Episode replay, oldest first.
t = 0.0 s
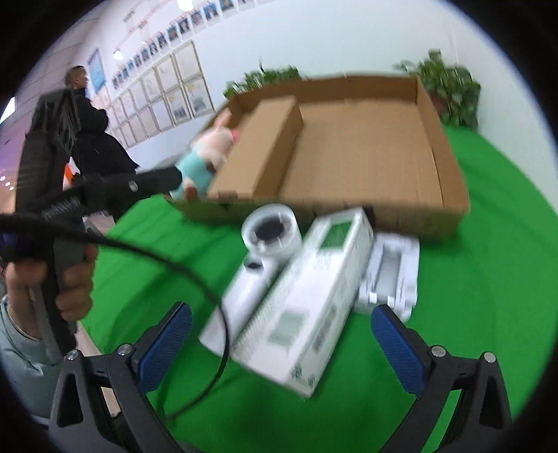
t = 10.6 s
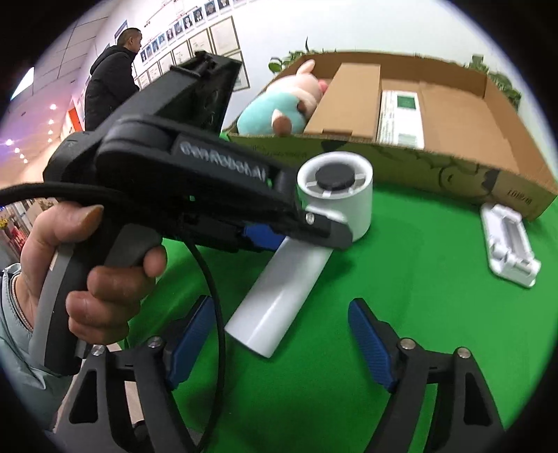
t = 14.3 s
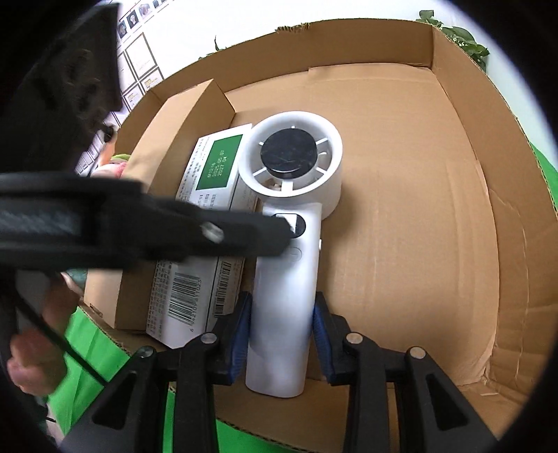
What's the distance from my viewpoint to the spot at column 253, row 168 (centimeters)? 12
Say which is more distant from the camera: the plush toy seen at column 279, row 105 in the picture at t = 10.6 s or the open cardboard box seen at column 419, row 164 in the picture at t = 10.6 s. plush toy
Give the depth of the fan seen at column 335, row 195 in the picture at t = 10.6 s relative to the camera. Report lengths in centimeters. 14
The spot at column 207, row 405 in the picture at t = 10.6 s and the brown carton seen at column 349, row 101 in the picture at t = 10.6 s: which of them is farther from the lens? brown carton seen at column 349, row 101 in the picture at t = 10.6 s
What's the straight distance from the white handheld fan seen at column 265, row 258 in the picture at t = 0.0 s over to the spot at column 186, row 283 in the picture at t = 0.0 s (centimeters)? 15
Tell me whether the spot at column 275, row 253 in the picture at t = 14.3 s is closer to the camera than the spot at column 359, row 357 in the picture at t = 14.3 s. No.
